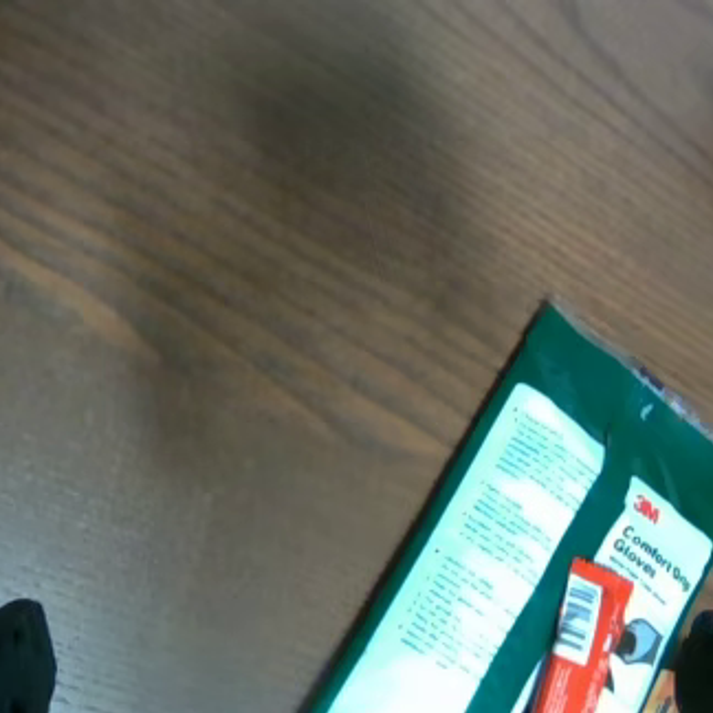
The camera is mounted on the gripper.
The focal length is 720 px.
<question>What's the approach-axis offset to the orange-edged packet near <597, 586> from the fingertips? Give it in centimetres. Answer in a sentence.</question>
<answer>Measured along the approach axis, the fingertips are short of the orange-edged packet near <597, 586> by 16.6 centimetres.</answer>
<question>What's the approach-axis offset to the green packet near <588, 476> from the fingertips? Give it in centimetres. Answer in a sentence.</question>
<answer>Measured along the approach axis, the fingertips are short of the green packet near <588, 476> by 19.3 centimetres.</answer>
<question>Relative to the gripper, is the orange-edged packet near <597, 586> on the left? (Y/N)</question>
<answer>N.</answer>
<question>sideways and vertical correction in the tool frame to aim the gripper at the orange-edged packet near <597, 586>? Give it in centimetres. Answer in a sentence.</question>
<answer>In the end effector's frame, pointing the fingers straight at the orange-edged packet near <597, 586> calls for a shift of 9.7 centimetres right and 13.3 centimetres down.</answer>
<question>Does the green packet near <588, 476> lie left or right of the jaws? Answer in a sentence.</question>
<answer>The green packet near <588, 476> is positioned to the gripper's right.</answer>
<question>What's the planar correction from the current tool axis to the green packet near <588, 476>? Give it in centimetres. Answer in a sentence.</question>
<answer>The in-plane displacement from the gripper axis to the green packet near <588, 476> amounts to 9.5 centimetres right and 9.5 centimetres down.</answer>
